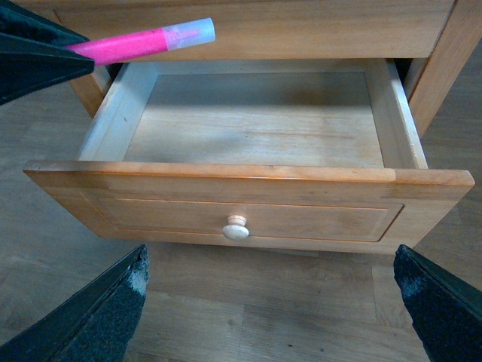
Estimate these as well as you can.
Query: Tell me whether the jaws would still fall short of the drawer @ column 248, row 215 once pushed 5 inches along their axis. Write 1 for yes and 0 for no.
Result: 1
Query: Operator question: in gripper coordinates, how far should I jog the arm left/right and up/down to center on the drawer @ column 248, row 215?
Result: left 0.1 inches, then down 3.8 inches
